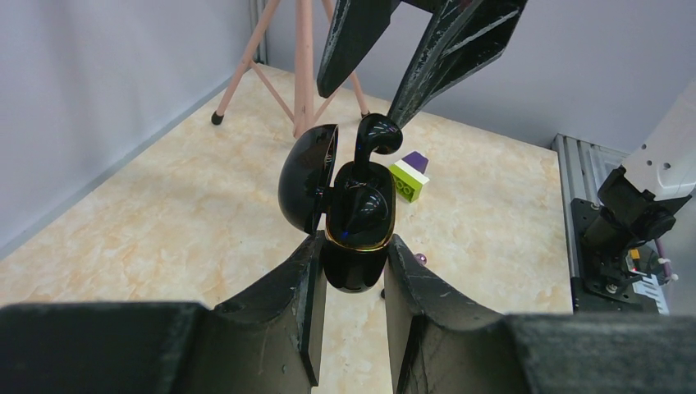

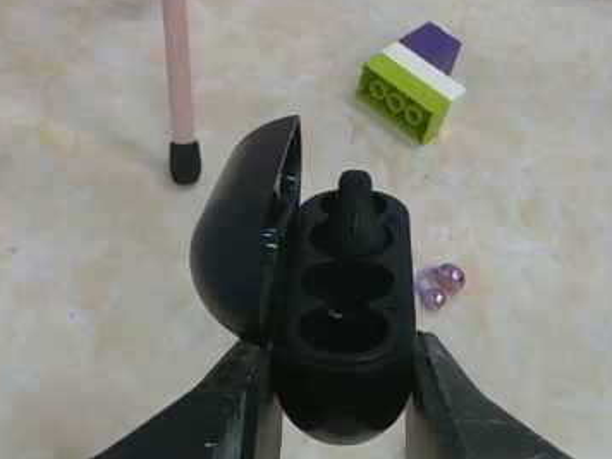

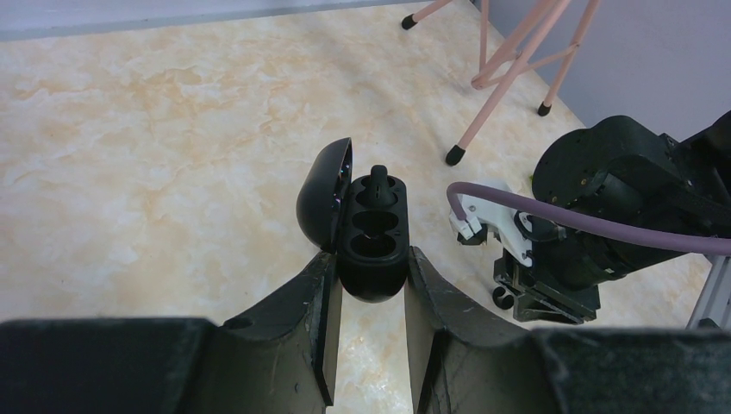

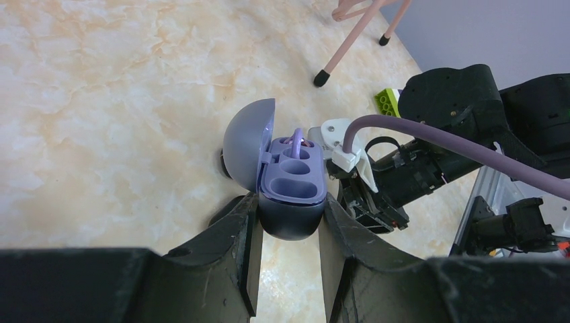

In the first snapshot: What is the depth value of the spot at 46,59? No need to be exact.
Roughly 0.45 m.
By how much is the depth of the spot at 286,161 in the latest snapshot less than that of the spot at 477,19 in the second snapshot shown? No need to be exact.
0.49 m.
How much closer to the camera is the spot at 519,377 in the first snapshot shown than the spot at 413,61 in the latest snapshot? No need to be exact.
0.70 m.
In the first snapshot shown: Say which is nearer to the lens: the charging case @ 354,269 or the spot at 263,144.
The charging case @ 354,269.
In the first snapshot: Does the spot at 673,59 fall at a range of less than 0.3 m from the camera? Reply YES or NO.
NO.
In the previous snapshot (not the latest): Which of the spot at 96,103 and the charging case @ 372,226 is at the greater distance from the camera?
The spot at 96,103.
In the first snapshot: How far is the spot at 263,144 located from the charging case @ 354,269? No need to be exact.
Roughly 0.57 m.
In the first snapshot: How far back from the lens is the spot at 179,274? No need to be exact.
Roughly 0.45 m.
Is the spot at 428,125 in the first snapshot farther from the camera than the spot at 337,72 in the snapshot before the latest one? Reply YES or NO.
YES.
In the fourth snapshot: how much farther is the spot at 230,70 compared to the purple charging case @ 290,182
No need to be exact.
Roughly 0.29 m.
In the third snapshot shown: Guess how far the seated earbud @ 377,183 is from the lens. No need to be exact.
Roughly 0.14 m.
